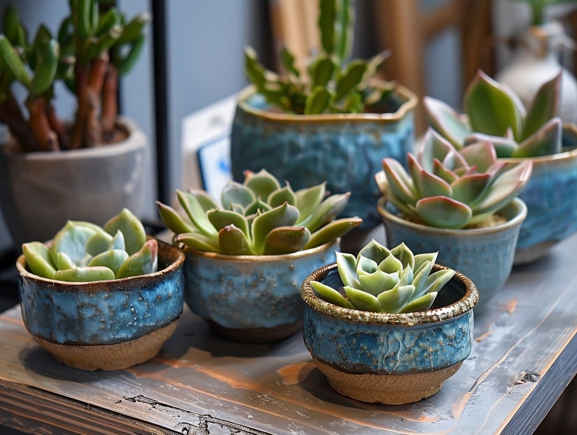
**Depth to the brown clay foot of pot at (387, 385), please. Roughly is fine.**
61 cm

**Camera-to-echeveria rosette at (258, 218) range? Roughly is fine.**
66 cm

**Estimate the camera's range to the small potted succulent at (254, 253). Roughly is fine.**
67 cm

**How far are the gold-rimmed ceramic pot at (324, 146) and the echeveria rosette at (258, 218) from each other? Roughly is fine.**
12 cm

**camera to the spot at pixel (110, 253) longer than camera to the gold-rimmed ceramic pot at (324, 146)? Answer yes or no.**
No

**What depth would a depth sensor at the camera report for the spot at pixel (536, 287)? Roughly is fine.**
77 cm

**Looking at this photo, what's the depth of the spot at pixel (480, 98)? Roughly is fine.**
80 cm

**How far is the brown clay foot of pot at (387, 385) to the spot at pixel (480, 98)? Roughly is fine.**
26 cm

